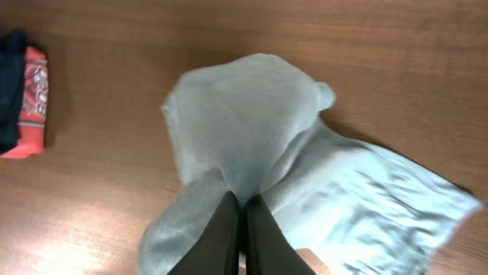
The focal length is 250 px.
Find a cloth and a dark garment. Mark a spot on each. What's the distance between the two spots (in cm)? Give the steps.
Cloth: pixel (29, 146), depth ~ 46.7 cm
Dark garment: pixel (12, 41), depth ~ 47.1 cm
Offset in the image plane ~ 20.3 cm
Depth offset = 47.1 - 46.7 = 0.4 cm
Distance = sqrt(offset in the image plane**2 + depth offset**2) = sqrt(20.3**2 + 0.4**2) = 20.3 cm
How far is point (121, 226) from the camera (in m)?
0.464
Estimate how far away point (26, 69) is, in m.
0.463
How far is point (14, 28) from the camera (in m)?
0.519
